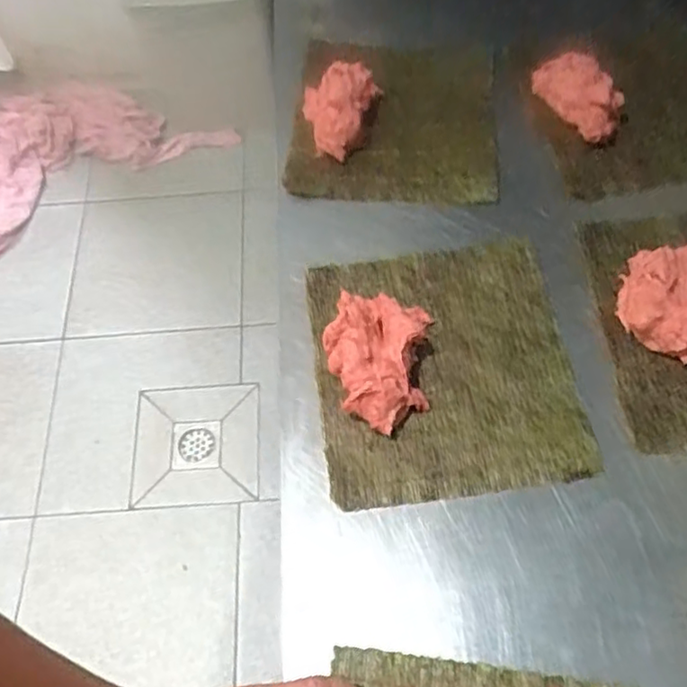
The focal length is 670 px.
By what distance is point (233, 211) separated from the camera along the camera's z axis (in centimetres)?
167.6

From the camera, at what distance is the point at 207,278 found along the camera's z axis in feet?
5.356

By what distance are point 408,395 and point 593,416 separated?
0.427 feet

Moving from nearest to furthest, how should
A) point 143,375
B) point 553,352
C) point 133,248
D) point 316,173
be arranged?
point 553,352, point 316,173, point 143,375, point 133,248

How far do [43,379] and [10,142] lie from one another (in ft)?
2.289

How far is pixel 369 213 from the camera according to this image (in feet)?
1.908

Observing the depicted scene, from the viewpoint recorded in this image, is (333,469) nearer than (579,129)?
Yes

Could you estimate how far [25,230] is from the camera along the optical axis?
1.601m

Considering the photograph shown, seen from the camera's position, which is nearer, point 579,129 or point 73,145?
point 579,129

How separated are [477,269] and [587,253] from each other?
0.091m

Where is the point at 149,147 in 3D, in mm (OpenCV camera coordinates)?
(-497, -501, 1728)

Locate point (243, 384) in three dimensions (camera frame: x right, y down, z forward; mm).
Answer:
(-211, 86, 1418)

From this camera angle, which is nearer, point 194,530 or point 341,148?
point 341,148

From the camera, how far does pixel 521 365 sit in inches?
19.43

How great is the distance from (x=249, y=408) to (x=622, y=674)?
3.475ft

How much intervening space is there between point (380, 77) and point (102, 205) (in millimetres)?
1186

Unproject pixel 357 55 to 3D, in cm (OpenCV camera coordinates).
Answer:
(1.4, -28.3, 66.1)

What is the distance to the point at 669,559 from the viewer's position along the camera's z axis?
16.73 inches

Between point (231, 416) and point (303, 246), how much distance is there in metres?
0.861

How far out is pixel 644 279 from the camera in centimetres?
50.8

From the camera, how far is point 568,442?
0.462 meters

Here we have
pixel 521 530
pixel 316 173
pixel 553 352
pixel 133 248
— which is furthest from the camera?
pixel 133 248

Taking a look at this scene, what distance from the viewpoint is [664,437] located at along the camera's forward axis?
46.5cm
